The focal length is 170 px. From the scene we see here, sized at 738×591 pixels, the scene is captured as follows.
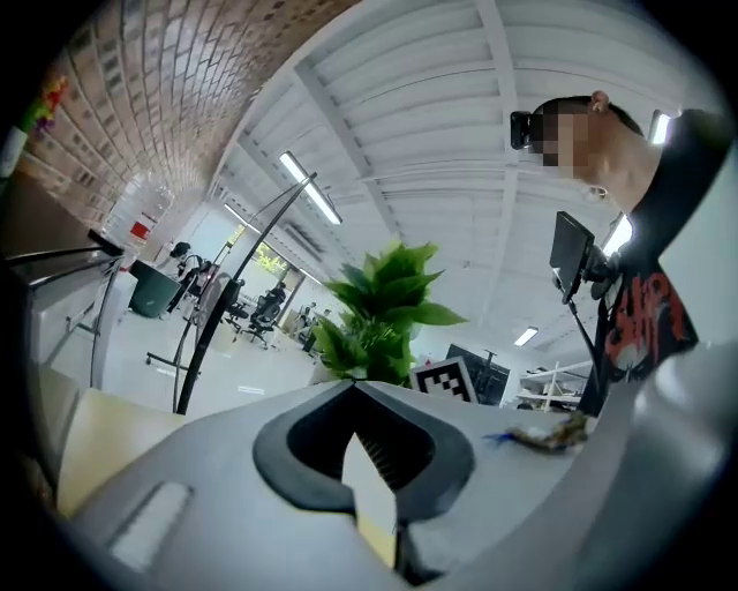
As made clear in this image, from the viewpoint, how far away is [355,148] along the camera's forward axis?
61.55 inches

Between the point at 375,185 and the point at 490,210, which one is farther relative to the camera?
the point at 375,185

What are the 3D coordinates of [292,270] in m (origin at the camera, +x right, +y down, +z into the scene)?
(-2.089, -0.624, 4.344)

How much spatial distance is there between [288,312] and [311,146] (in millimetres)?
3615

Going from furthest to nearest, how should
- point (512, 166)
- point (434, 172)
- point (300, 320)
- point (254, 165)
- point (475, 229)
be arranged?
1. point (300, 320)
2. point (254, 165)
3. point (475, 229)
4. point (434, 172)
5. point (512, 166)

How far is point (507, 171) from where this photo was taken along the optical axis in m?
0.974

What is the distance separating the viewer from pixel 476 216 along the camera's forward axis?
1731 mm

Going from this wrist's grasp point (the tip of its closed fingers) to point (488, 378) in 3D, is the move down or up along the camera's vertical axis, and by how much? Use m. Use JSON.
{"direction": "down", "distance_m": 1.206}

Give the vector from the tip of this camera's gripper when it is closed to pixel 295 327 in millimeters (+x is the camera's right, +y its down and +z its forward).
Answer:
(-1919, 783, 4045)

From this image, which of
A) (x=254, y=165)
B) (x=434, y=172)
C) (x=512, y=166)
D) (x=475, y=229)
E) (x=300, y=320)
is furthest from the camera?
(x=300, y=320)

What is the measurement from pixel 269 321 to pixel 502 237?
445.5cm

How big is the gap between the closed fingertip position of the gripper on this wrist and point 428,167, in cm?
187.4

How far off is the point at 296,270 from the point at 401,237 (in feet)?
9.804

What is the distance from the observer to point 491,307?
327.2cm

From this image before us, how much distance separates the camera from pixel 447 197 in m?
1.722

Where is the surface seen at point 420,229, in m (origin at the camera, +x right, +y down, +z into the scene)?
(0.712, -0.948, 2.392)

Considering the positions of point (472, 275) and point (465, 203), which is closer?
point (465, 203)

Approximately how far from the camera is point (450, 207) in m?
1.819

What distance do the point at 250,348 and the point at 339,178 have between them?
332.6cm

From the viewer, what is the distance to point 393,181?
1855 millimetres

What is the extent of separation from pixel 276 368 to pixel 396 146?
3.594 metres

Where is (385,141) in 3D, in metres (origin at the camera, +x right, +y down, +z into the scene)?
(0.145, -1.549, 1.424)

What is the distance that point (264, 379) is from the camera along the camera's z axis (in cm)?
218.4

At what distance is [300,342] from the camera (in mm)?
4156

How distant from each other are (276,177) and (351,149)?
1705mm

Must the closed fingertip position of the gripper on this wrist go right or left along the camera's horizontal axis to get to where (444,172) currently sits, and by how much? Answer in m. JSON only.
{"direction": "right", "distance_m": 0.730}
